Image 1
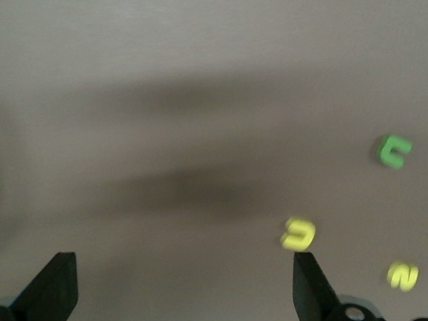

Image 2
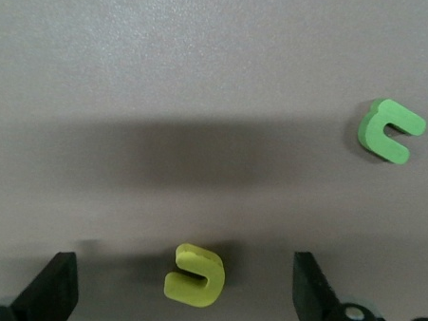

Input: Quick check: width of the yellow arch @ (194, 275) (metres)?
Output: The yellow arch @ (194, 275): about 0.023 m.
